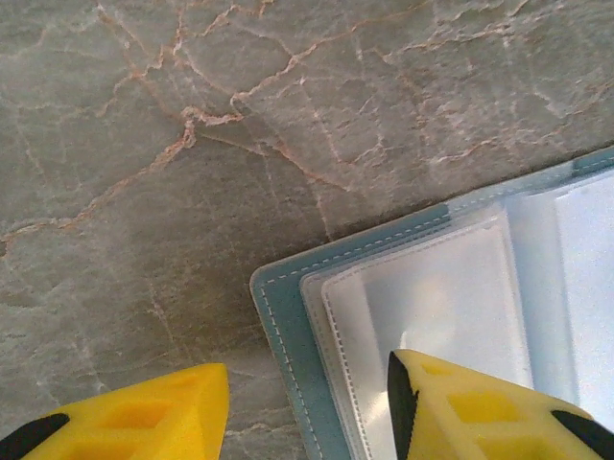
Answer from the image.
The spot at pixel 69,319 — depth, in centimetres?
around 10 cm
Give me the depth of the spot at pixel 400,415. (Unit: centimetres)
around 8 cm
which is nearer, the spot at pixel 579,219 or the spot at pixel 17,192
the spot at pixel 17,192
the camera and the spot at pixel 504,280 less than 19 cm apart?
yes
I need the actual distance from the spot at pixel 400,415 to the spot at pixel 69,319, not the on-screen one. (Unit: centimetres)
around 9 cm
